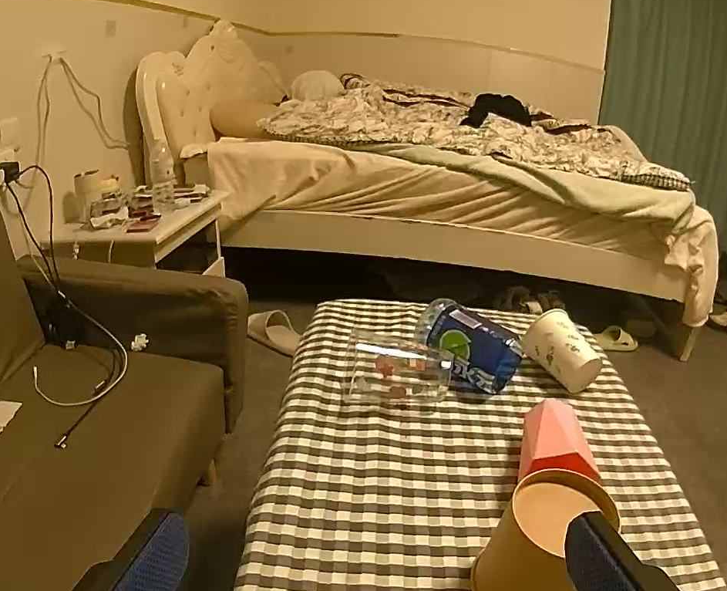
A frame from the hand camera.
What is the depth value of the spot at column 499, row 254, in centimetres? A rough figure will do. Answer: approximately 153 cm
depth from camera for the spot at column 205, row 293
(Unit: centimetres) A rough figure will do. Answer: approximately 86 cm
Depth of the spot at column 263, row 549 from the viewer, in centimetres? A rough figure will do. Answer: approximately 30 cm
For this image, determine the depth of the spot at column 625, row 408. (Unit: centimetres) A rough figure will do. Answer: approximately 48 cm
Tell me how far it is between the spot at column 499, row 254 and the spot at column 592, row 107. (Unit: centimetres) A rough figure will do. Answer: approximately 187 cm
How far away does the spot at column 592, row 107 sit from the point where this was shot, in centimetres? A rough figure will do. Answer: approximately 265 cm
